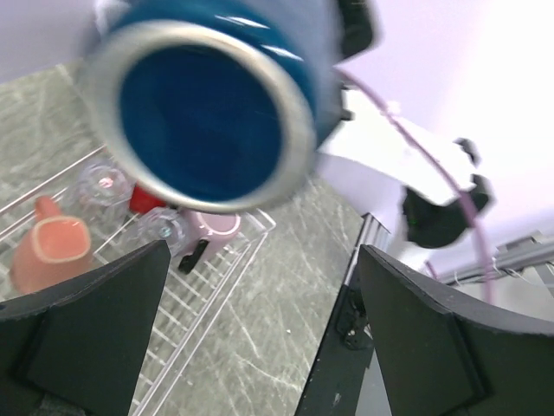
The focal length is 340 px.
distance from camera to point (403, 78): 72.2 cm
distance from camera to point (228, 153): 11.7 cm
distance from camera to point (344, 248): 83.9 cm
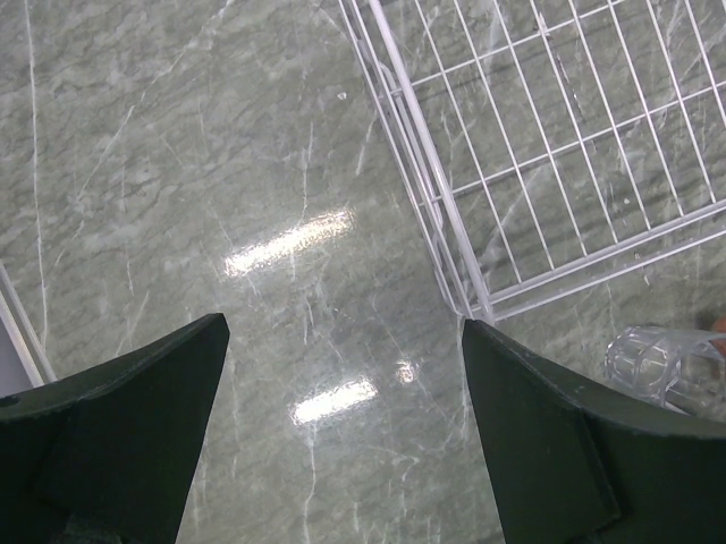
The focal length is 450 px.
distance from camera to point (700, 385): 37.8 cm
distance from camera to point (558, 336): 38.0 cm
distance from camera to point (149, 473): 9.7 cm
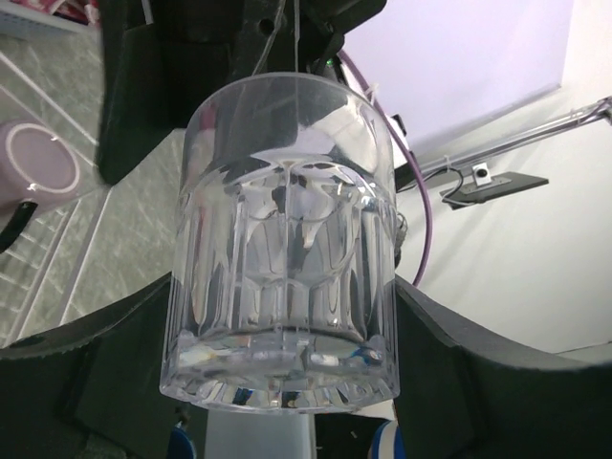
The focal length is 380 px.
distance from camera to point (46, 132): 35.8 cm
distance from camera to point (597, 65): 90.2 cm
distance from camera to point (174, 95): 20.5 cm
